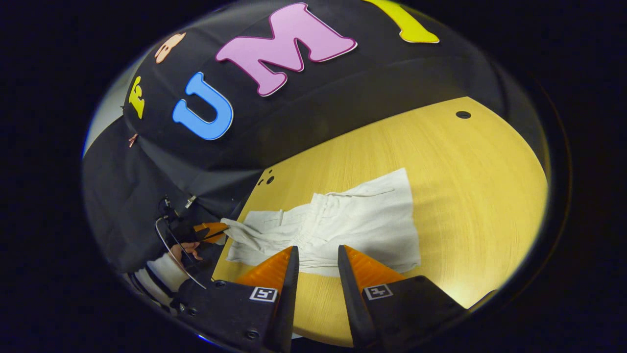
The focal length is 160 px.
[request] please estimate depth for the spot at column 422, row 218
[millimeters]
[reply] Roughly 243 mm from the viewpoint.
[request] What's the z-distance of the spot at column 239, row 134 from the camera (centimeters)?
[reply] The camera is 67.5 cm from the spot at column 239, row 134.
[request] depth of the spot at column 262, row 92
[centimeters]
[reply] Around 49.5 cm.
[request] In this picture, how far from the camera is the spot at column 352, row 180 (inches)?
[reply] I'd say 18.2 in.
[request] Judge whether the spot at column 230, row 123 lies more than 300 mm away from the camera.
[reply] yes
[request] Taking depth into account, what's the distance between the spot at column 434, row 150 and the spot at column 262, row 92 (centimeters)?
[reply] I get 62.4 cm.
